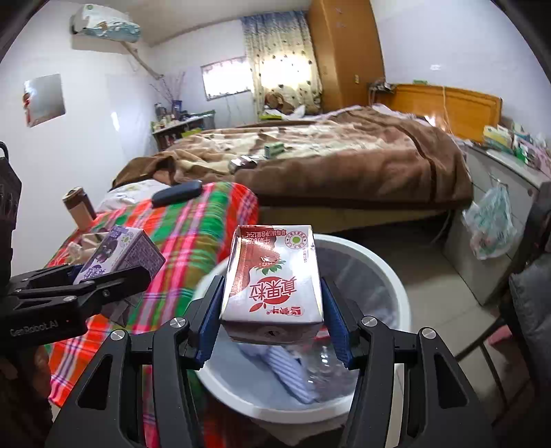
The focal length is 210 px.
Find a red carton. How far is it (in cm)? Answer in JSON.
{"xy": [271, 275], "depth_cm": 11.2}
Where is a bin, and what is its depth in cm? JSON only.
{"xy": [367, 281], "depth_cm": 24.5}
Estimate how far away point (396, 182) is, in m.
0.628
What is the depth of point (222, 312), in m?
0.095
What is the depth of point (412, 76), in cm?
108.1
